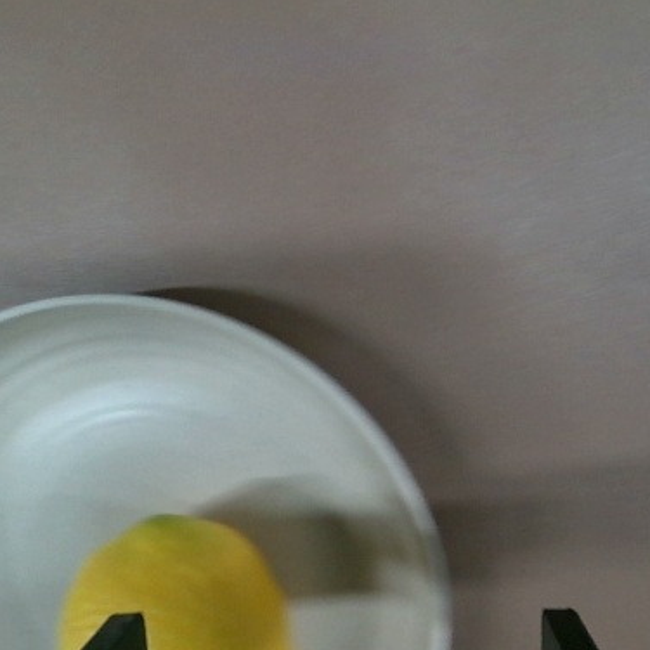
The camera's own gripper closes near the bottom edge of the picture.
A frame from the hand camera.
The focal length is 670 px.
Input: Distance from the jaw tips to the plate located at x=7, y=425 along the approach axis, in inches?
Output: 2 inches
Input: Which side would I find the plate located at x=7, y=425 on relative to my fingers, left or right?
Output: Left
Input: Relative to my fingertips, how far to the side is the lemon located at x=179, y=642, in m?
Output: Left by 0.05 metres
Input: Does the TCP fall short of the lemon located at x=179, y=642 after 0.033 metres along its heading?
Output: No
